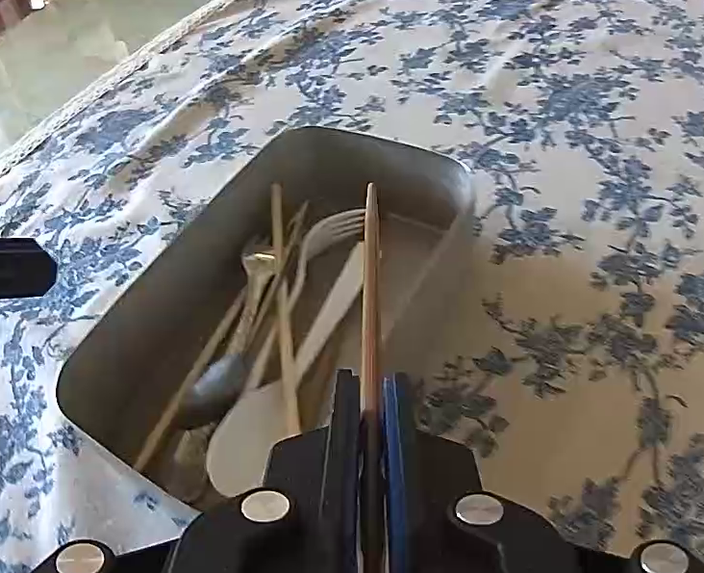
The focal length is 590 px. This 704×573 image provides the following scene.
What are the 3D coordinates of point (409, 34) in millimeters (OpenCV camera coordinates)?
(52, -230, 506)

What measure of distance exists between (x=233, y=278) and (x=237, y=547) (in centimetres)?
25.8

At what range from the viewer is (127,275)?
1.142 ft

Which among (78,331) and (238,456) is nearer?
(238,456)

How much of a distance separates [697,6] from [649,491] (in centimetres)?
54.7

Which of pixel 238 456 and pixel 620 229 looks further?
pixel 620 229

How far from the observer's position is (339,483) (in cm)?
9.0

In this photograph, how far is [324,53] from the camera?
1.652ft

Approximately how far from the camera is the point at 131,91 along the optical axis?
1.668 feet

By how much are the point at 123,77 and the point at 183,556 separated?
559 millimetres

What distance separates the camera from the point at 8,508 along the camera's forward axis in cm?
25.1

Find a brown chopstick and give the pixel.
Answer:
(371, 290)

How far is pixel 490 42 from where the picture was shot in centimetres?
48.0

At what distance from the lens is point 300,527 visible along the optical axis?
8.1cm

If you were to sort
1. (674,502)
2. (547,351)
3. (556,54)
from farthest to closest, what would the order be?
(556,54), (547,351), (674,502)

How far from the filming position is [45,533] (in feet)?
0.79

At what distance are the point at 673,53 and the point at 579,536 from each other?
435 millimetres

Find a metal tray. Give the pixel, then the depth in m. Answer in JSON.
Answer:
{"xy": [124, 326], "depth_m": 0.267}

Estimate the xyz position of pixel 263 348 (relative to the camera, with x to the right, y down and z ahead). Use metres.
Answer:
(-0.044, 0.030, 0.288)
